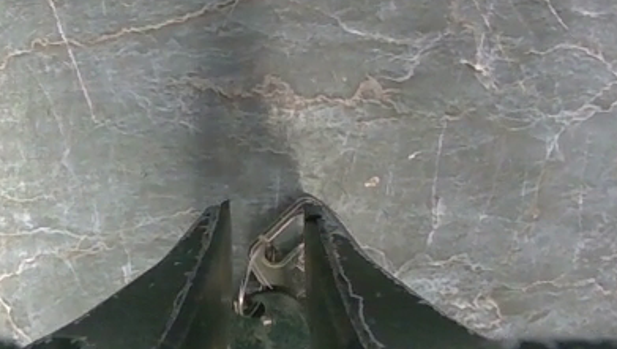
I want to know how far the spot at (x=358, y=87) is from the camera. A rough figure will do. Spell it out. Answer: Six inches.
Looking at this photo, is the spot at (x=499, y=297) or the spot at (x=123, y=71) farther from where the picture was taken? Answer: The spot at (x=499, y=297).
Tell me the distance from the viewpoint to the spot at (x=570, y=138). A rough figure will do. Spell it out. Answer: Seven inches.
